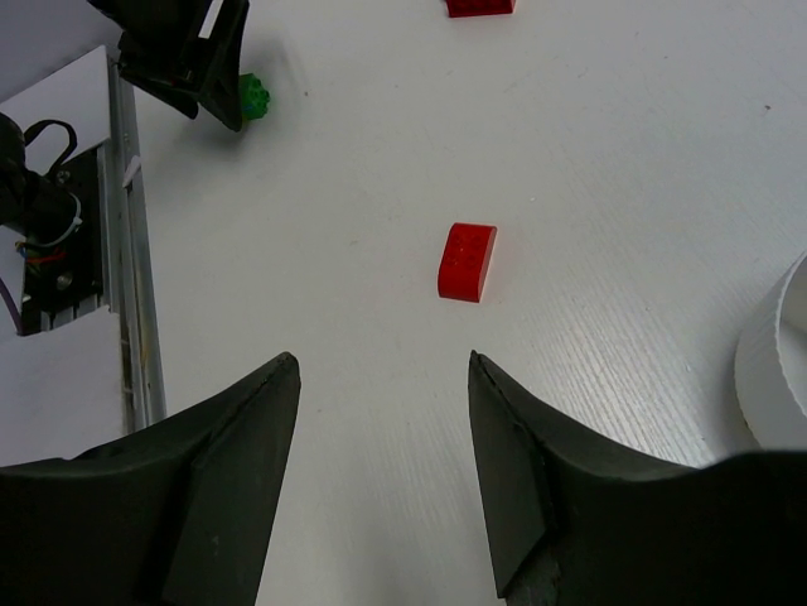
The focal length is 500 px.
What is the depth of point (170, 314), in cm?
46.1
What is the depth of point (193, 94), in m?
0.430
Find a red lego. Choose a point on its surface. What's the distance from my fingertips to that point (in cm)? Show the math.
Where the fingertips would meet: at (382, 365), depth ≈ 14.9 cm
Red lego: at (469, 246), depth ≈ 36.9 cm
Forward = object depth - fingertip depth = 36.9 - 14.9 = 22.0 cm
Right of the fingertips ≈ 5.5 cm
Down from the fingertips ≈ -6.4 cm
Total distance = √(forward² + right² + down²) = √(22.0² + 5.5² + (-6.4)²) = 23.6 cm
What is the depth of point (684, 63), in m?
0.395
